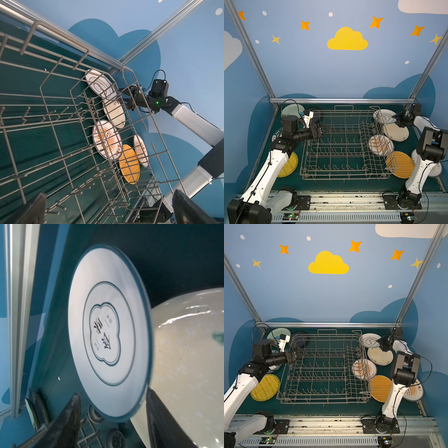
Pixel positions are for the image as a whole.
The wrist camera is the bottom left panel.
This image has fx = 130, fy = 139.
1. how far forward must the claw go to be level with the dark emblem near <110, 332>
Answer in a sentence.
The fingertips would draw level with the dark emblem near <110, 332> after a forward move of 3.3 inches.
2. how much do we translate the arm in the plane at right angles to the fingers to target the dark emblem near <110, 332>
Answer in a sentence.
In the plane perpendicular to the gripper's axis, the tool must move to align with the dark emblem near <110, 332> by 0.1 inches to the right and 0.2 inches up.
